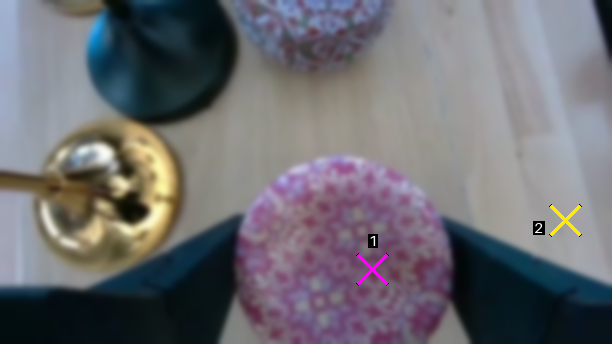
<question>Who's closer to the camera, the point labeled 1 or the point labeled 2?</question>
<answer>point labeled 1</answer>
